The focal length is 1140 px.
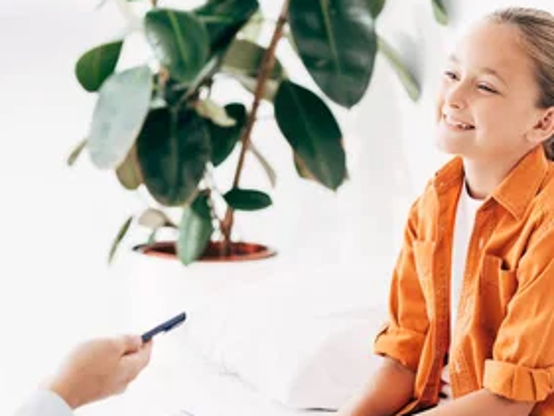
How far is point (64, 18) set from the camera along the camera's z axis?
2886mm

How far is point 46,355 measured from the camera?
118 inches

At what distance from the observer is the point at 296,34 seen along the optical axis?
8.21ft

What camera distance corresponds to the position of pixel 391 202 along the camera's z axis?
9.19 ft

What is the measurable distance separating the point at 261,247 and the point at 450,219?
1.24m

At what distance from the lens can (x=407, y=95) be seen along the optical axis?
9.02 feet

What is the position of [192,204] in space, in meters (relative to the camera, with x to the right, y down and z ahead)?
(-0.20, -0.01, 2.65)

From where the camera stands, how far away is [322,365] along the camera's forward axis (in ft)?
6.27

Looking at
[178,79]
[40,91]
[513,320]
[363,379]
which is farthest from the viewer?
[40,91]

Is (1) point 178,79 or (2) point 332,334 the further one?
(1) point 178,79

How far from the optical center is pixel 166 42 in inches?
93.3

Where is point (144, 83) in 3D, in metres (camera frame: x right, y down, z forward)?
(-0.28, -0.27, 2.46)

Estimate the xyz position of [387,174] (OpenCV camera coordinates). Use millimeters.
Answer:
(266, -81, 2816)

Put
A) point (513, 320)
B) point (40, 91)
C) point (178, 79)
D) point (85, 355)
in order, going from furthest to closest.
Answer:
point (40, 91) → point (178, 79) → point (513, 320) → point (85, 355)

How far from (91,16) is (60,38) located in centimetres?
10

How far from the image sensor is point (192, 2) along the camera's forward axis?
294 centimetres

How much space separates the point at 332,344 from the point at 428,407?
0.27m

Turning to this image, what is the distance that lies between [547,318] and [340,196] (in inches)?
62.1

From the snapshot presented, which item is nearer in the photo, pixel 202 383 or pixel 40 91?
pixel 202 383

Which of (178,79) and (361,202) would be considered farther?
(361,202)

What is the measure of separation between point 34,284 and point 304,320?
3.86 feet

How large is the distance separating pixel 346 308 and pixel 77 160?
3.77 feet

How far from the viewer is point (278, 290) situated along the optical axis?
2.16 m
